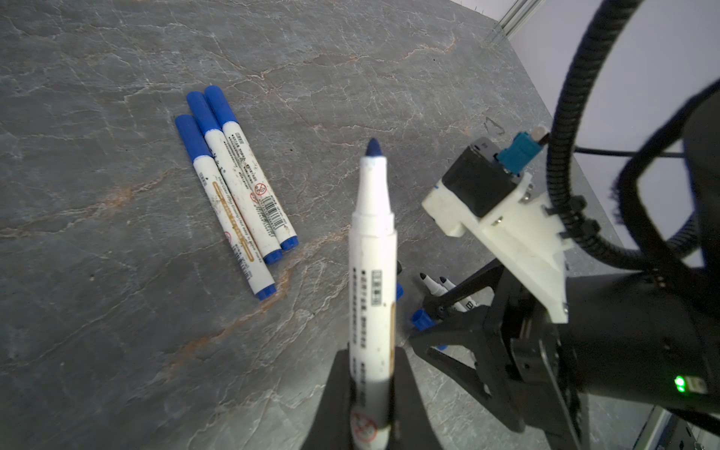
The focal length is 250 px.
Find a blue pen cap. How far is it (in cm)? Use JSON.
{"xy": [198, 105], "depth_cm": 19.0}
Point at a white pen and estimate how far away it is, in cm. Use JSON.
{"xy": [373, 236], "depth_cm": 5.8}
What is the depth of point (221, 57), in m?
0.228
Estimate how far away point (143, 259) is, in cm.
15.3
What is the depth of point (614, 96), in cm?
47.4
